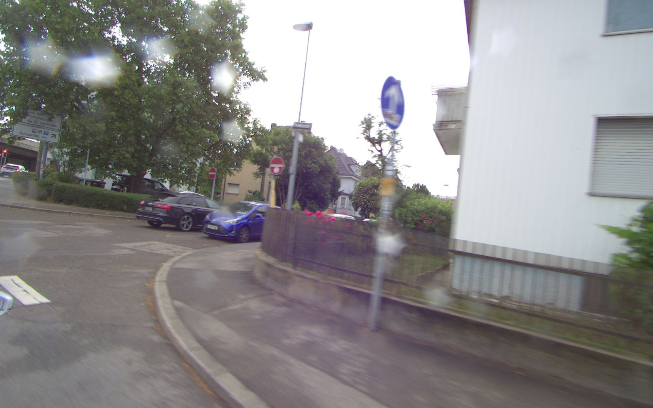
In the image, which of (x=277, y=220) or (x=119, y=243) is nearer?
(x=277, y=220)

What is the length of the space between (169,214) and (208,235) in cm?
183

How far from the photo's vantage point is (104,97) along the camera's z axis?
20331 millimetres

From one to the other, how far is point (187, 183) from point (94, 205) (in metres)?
6.16

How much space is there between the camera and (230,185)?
4342cm

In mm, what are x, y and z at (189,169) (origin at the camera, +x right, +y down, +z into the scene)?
(-8677, -2637, 20966)

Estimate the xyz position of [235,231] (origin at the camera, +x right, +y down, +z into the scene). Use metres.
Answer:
(-3.24, 0.63, 11.80)

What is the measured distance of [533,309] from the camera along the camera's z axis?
6283 millimetres

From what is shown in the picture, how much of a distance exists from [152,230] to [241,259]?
687cm

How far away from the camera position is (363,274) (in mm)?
6940

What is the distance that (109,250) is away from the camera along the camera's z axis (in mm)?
7731

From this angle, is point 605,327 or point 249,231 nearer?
point 605,327

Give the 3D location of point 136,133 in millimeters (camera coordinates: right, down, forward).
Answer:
(-11632, -4666, 20340)

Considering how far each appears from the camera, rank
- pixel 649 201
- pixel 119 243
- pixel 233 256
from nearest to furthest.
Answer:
pixel 649 201, pixel 233 256, pixel 119 243

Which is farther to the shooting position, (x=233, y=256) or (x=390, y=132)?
(x=233, y=256)

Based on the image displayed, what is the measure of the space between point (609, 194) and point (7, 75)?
92.3 ft

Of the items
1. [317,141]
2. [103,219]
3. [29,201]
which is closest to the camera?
[103,219]

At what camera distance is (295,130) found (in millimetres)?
8908

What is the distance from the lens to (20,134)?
1756 cm

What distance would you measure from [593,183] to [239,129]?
24.6 m

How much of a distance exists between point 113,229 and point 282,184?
22.3m

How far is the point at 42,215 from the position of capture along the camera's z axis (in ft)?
43.2

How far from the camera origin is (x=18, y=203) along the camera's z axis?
14.7m
